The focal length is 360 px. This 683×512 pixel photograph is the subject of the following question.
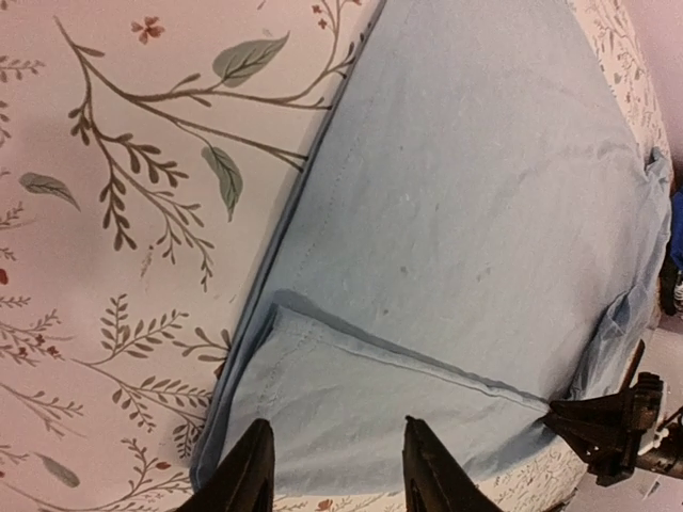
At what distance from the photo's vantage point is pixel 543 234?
0.234m

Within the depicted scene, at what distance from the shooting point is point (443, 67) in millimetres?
160

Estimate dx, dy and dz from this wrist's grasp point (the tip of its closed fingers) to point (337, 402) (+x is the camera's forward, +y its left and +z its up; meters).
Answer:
(0.079, 0.001, -0.025)

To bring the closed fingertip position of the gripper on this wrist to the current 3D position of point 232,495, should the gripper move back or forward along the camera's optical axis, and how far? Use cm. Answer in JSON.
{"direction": "back", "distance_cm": 3.6}

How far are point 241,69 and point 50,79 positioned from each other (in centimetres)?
7.0

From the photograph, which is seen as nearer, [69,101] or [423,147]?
[69,101]

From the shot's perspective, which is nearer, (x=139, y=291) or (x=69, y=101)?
(x=69, y=101)

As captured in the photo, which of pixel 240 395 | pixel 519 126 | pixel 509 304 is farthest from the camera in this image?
pixel 509 304

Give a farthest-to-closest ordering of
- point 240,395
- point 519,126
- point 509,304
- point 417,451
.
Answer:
point 509,304 → point 519,126 → point 240,395 → point 417,451

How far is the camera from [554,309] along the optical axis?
10.60 inches

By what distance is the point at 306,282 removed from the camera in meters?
0.148

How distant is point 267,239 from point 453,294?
0.112 meters

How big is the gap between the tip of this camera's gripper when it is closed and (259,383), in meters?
0.061

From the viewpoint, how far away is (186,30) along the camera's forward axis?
10.5 cm

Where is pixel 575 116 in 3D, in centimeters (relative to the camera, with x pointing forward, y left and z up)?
(23.2, -18.7, 10.6)

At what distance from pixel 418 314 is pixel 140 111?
6.25 inches

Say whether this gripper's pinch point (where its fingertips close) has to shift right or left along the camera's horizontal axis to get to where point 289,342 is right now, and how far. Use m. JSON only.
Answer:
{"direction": "left", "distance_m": 0.021}

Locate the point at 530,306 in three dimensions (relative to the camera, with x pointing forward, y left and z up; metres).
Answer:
(0.246, -0.145, -0.042)

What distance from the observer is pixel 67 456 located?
0.365ft

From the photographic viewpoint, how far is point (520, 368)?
262 mm

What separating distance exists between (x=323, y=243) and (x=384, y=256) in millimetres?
34

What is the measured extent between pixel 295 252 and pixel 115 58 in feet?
0.328

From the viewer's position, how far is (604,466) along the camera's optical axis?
24.9 centimetres

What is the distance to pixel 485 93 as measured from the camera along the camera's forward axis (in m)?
0.178

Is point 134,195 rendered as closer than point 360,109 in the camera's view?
Yes

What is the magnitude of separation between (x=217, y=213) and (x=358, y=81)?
78 millimetres

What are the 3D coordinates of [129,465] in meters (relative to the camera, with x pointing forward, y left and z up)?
(0.127, 0.095, -0.097)
